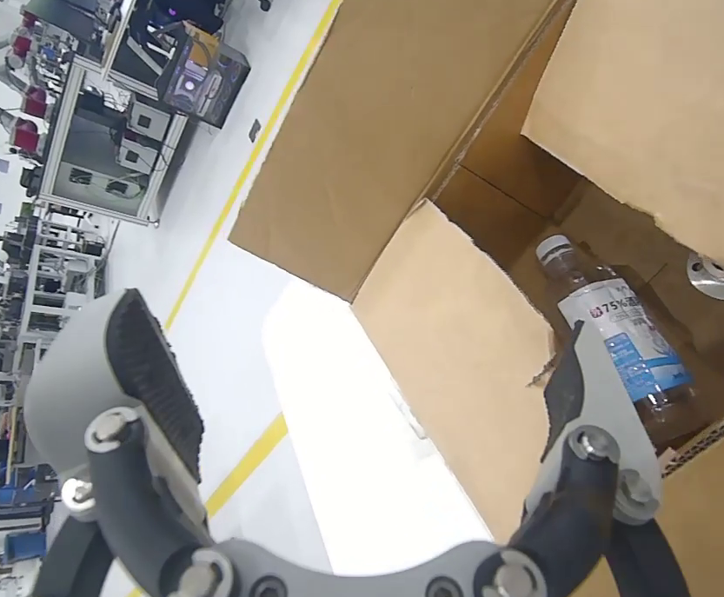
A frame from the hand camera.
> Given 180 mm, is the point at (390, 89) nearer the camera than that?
No.
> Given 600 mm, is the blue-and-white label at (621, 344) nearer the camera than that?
Yes.
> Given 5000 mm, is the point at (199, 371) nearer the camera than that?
Yes.
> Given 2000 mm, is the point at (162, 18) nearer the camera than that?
No.
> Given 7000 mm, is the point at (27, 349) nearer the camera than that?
Yes.
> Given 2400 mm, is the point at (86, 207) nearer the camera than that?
No.
